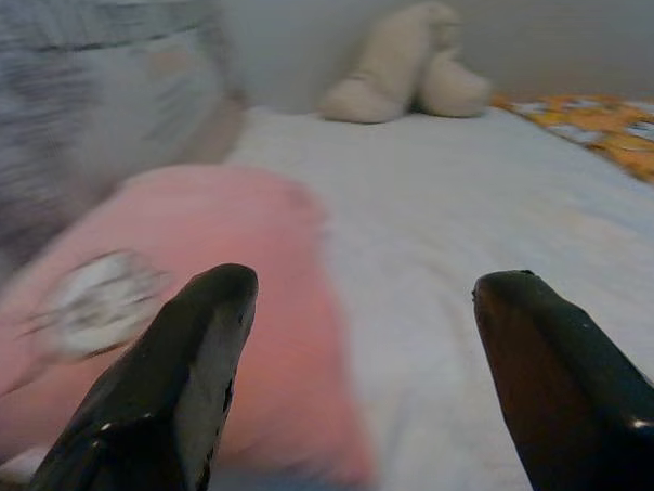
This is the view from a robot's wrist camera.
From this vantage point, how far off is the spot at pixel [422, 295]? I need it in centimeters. 48.8 cm
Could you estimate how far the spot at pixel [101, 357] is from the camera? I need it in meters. 0.253 m
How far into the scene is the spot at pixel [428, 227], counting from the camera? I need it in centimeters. 63.5 cm
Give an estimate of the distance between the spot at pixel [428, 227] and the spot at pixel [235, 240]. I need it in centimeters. 35.4 cm
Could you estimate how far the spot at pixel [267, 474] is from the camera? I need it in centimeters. 25.2 cm
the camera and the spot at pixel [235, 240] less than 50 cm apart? Yes
